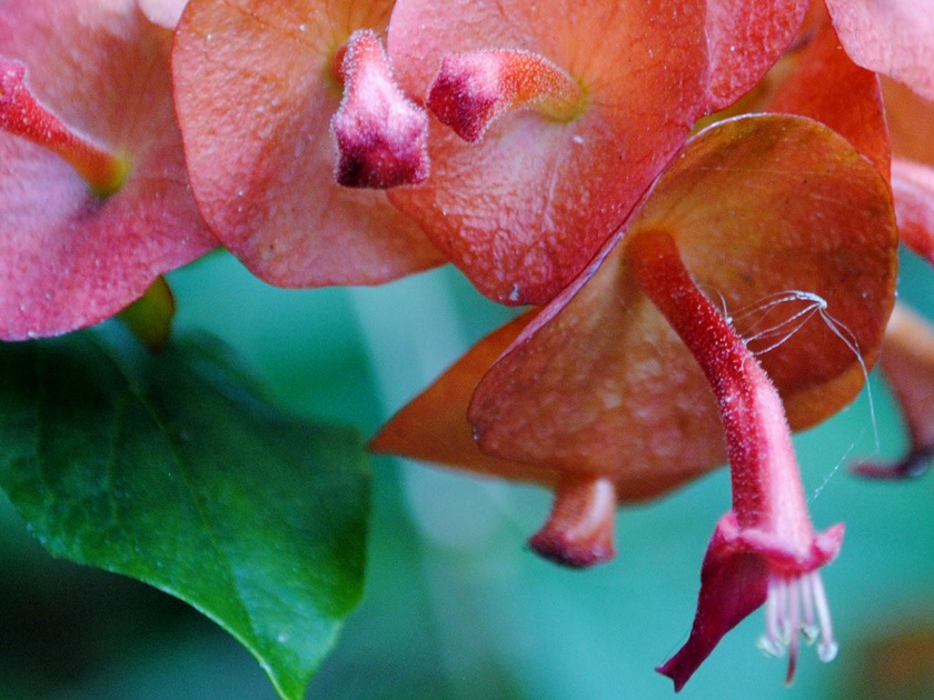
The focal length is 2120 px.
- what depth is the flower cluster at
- Approx. 10.7 cm
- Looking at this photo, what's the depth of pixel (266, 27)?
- Approx. 10.9 cm
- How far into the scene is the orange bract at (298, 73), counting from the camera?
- Approx. 11.0 cm
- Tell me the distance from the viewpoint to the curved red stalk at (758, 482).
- Approx. 10.3 cm
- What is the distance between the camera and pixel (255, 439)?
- Approx. 12.4 cm
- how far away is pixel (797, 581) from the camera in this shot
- Approx. 10.2 cm
